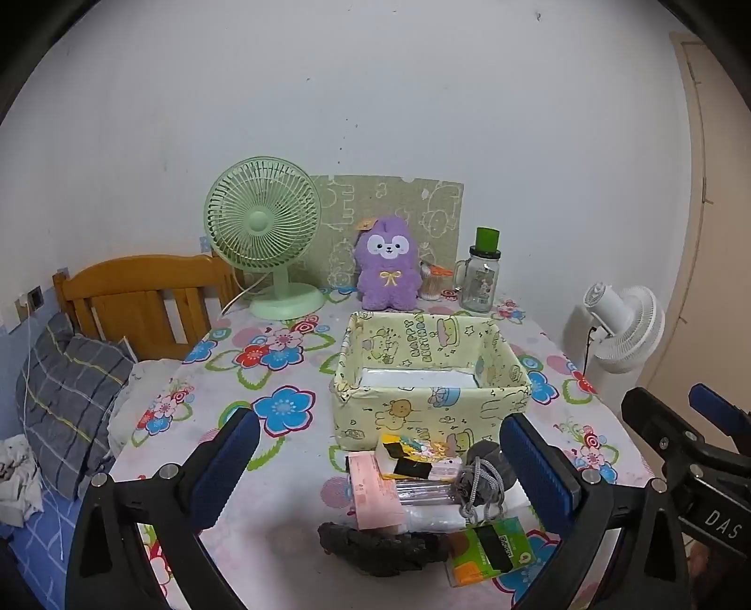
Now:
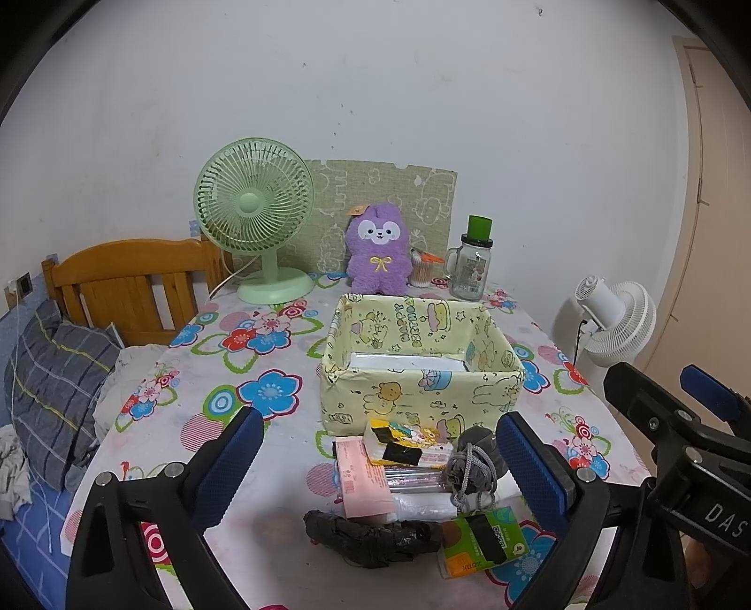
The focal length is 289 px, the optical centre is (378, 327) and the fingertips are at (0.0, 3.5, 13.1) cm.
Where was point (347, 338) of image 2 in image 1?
[358, 354]
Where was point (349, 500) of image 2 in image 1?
[362, 513]
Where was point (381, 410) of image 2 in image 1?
[392, 426]
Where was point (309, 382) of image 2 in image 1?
[321, 397]
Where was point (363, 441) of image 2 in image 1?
[374, 456]
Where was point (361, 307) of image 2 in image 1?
[371, 324]
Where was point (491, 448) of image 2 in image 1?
[499, 460]
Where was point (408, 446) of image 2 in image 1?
[418, 460]
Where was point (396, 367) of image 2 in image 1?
[406, 384]
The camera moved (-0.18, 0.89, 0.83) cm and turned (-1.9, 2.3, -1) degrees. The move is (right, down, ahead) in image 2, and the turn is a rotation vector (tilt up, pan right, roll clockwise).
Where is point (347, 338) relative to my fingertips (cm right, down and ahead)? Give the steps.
Match in image 1: (358, 354)
Lens distortion: small
Without the rotation = (358, 354) rotated by (1.9, -2.3, 1) degrees = (346, 344)
Parallax in y = 344 − 338 = 6 px, too small to triangulate
Estimated depth ≈ 37.1 cm
Right of the camera = (x − centre x) × depth / focal length = (347 − 378) × 37.1 / 289 = -4.0 cm
Down from the camera = (y − centre y) × depth / focal length = (338 − 327) × 37.1 / 289 = 1.4 cm
Offset = (right, down, depth) − fingertips = (-4.0, 1.4, 37.1) − (0.0, 3.5, 13.1) = (-4.0, -2.1, 24.0) cm
Between the fingers? no
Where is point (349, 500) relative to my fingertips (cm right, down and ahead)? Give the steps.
Match in image 1: (362, 513)
Lens distortion: too large to triangulate
Estimated depth ≈ 20.1 cm
Right of the camera ≈ -2.3 cm
Down from the camera ≈ 13.9 cm
Offset = (right, down, depth) − fingertips = (-2.3, 13.9, 20.1) − (0.0, 3.5, 13.1) = (-2.3, 10.4, 7.0) cm
Between the fingers? no
